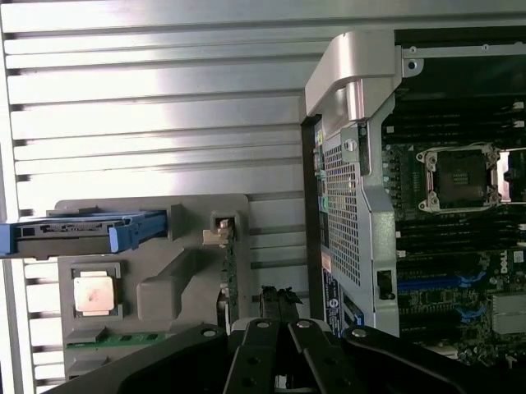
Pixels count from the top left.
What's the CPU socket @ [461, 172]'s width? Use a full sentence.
Edge to edge, the CPU socket @ [461, 172] spans 0.081 m.

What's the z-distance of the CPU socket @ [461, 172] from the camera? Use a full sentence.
Seen from the camera, the CPU socket @ [461, 172] lies at a depth of 0.366 m.

